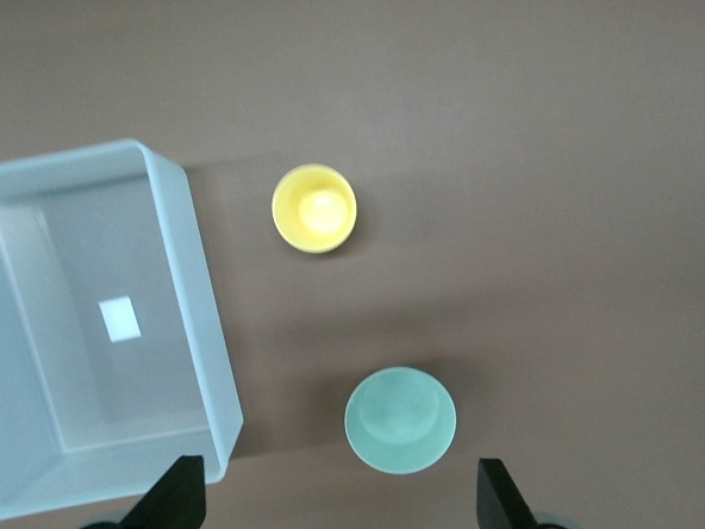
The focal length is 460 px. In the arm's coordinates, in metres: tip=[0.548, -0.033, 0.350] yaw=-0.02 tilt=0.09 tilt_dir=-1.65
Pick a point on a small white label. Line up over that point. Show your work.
Small white label: pixel (122, 324)
Spot straight below the gripper: (365, 291)
Gap right in the picture ≈ -0.273 m
Gap up in the picture ≈ -0.030 m
Picture right, in the arm's axes = (cos(yaw), sin(yaw)) = (cos(-0.02), sin(-0.02)) = (1.000, -0.020)
Picture up, in the arm's axes = (-sin(yaw), cos(yaw)) = (0.020, 1.000)
Move = gap right · picture right + gap up · picture up = -0.273 · (1.000, -0.020) + (-0.030) · (0.020, 1.000) = (-0.274, -0.025) m
New position = tip + move = (0.548, -0.033) + (-0.274, -0.025) = (0.274, -0.058) m
Length of the move = √((-0.274)² + (-0.025)²) = 0.275 m
Already lined up (within 0.02 m)? 0.275 ≥ 0.02, so no
